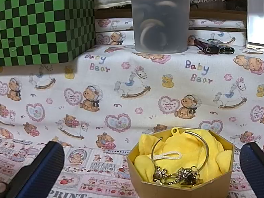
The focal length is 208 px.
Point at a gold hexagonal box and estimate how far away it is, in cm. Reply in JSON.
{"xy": [181, 197], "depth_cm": 17.2}
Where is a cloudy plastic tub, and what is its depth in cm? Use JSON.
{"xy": [159, 14], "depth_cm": 25.7}
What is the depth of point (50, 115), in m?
0.281
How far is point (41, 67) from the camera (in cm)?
26.3
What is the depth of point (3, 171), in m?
0.219
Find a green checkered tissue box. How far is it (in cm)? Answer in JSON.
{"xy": [32, 17], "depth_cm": 21.9}
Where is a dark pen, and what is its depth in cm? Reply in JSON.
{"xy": [209, 47], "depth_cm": 27.1}
